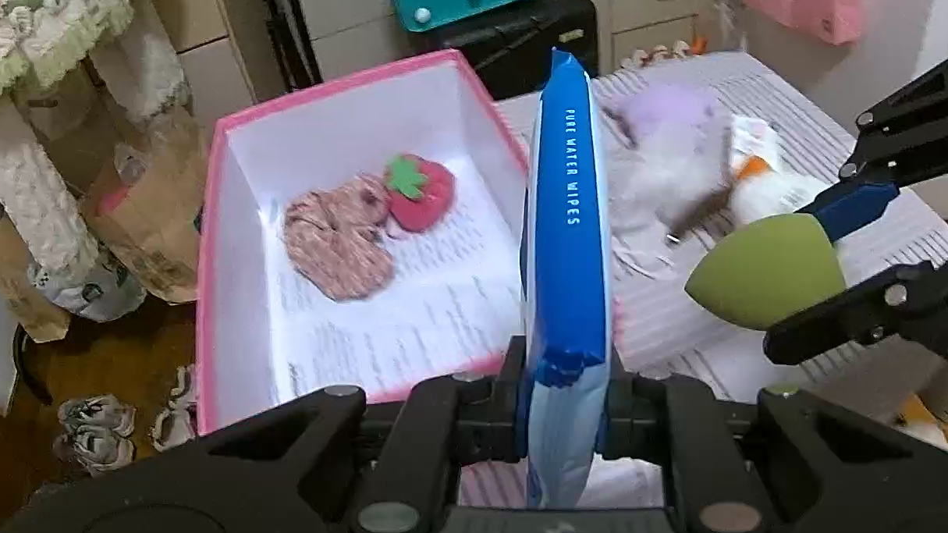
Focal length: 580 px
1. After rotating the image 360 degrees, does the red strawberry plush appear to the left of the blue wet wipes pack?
yes
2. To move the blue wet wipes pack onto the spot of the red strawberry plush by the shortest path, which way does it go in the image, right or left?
left
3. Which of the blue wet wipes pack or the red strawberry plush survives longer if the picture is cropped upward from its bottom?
the red strawberry plush
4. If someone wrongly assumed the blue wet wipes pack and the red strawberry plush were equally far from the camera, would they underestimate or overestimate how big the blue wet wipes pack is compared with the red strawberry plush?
overestimate
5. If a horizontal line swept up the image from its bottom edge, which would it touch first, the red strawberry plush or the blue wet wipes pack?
the blue wet wipes pack
